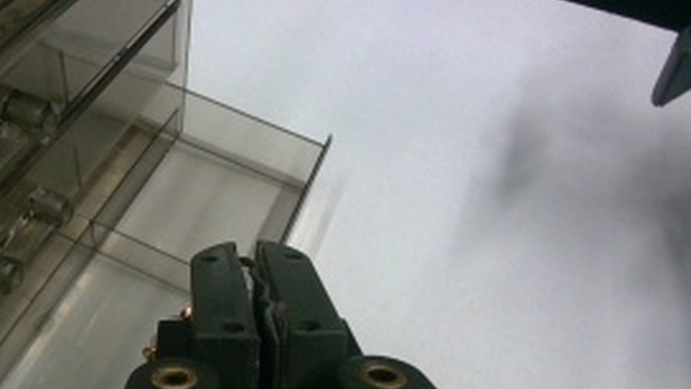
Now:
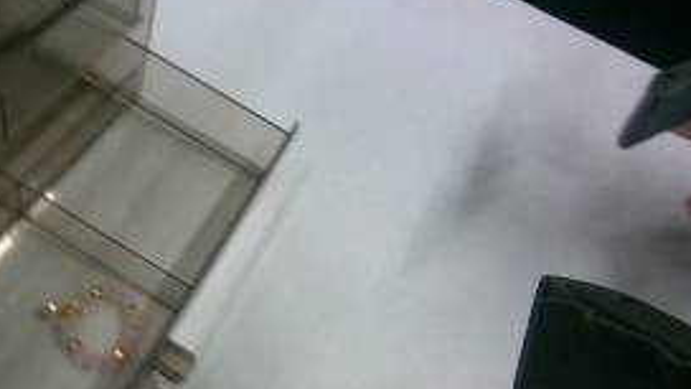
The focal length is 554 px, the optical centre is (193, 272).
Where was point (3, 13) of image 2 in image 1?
[72, 80]
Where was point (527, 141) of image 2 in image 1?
[556, 120]
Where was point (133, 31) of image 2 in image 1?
[172, 77]
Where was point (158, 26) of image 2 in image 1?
[193, 68]
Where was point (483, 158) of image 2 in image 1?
[515, 142]
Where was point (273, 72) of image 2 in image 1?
[300, 93]
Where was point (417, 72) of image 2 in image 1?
[437, 72]
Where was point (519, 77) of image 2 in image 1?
[539, 61]
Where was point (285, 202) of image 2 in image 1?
[329, 208]
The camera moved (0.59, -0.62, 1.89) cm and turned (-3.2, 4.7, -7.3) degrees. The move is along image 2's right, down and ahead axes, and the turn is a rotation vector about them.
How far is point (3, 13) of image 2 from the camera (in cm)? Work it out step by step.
Same point in image 1: (72, 80)
Lens distortion: small
Without the rotation = (72, 80) rotated by (3.2, -4.7, 7.3) degrees = (49, 23)
Disparity in x = 49 - 3 = 46 px
Pixels from centre = 49 - 193 = -144 px
Depth = (focal length * move right - pixels from centre * move ahead) / disparity = (554 * 0.59 - (-144) * 1.89) / 46 = (326.86 - (-272.16)) / 46 = 599.02 / 46 = 13.0 cm
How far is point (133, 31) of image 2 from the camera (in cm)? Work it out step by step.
Same point in image 1: (172, 77)
Lens distortion: small
Without the rotation = (172, 77) rotated by (3.2, -4.7, 7.3) degrees = (153, 36)
Disparity in x = 153 - 133 = 20 px
Pixels from centre = 153 - 193 = -40 px
Depth = (focal length * move right - pixels from centre * move ahead) / disparity = (554 * 0.59 - (-40) * 1.89) / 20 = (326.86 - (-75.6)) / 20 = 402.46 / 20 = 20.1 cm
